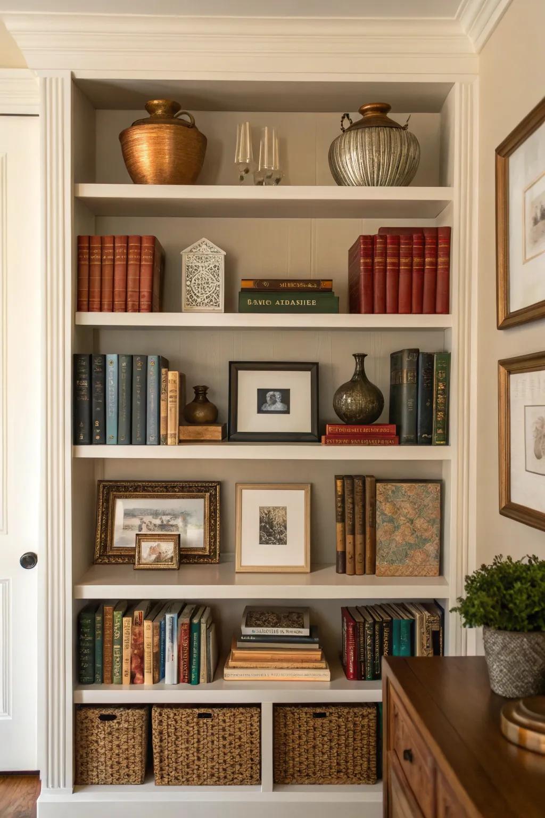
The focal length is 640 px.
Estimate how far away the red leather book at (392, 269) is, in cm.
210.2
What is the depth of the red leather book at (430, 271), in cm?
210.4
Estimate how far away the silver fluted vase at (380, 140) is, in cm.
207.4
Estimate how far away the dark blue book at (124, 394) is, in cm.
211.3
